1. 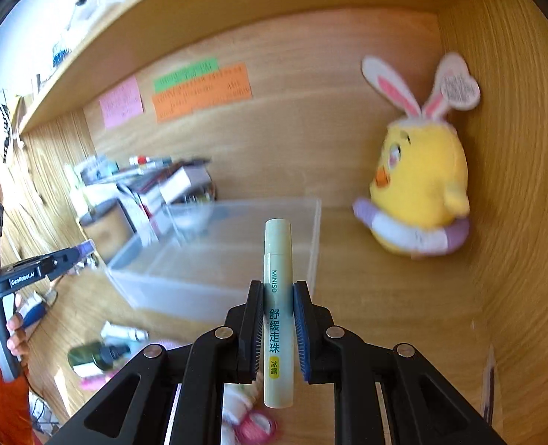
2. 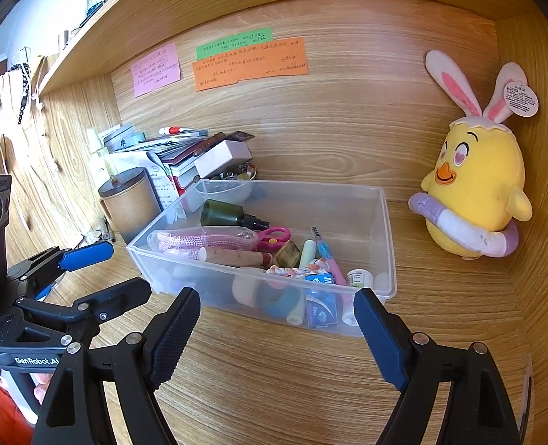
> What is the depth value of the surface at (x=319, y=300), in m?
around 0.161 m
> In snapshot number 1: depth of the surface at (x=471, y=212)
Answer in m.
around 0.212 m
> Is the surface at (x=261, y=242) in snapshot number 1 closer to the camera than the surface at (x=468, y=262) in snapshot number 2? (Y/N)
N
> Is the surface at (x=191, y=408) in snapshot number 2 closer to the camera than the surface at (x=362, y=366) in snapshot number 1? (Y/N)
N
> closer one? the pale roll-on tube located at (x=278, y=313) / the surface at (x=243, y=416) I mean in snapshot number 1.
the pale roll-on tube located at (x=278, y=313)
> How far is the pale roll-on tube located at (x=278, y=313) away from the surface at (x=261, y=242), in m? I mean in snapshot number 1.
around 0.246 m
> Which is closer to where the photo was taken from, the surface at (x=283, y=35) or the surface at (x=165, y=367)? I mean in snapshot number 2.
the surface at (x=165, y=367)
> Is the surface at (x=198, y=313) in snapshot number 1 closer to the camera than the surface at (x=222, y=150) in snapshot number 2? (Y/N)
Y
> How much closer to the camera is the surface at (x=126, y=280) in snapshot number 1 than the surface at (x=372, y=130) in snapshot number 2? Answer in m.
0.083 m
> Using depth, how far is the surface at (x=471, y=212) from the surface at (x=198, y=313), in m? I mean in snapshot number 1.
around 0.356 m
